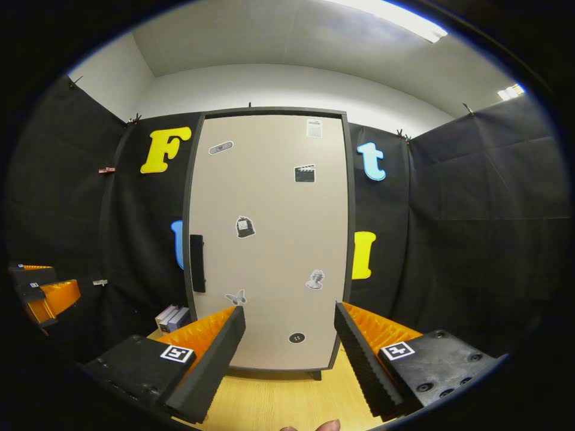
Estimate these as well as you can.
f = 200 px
Query: Give the depth of the tall beige cabinet at pixel column 270, row 239 relative to the camera. Roughly is fine. Write numbers in words. Write "null" for anything that's not in the picture.
Result: three hundred seventy-two millimetres
Query: Does the black handle fall at a range of less than 200 millimetres from the camera? Write "null" for anything that's not in the picture.
Result: no
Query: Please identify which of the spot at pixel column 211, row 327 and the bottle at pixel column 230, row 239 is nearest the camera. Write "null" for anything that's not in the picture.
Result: null
Query: What's the distance to the spot at pixel column 271, row 134 from the camera position? Roughly is fine. Write numbers in words.
Result: three hundred eighty-nine millimetres
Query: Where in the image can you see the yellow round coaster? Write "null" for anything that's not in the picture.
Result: null
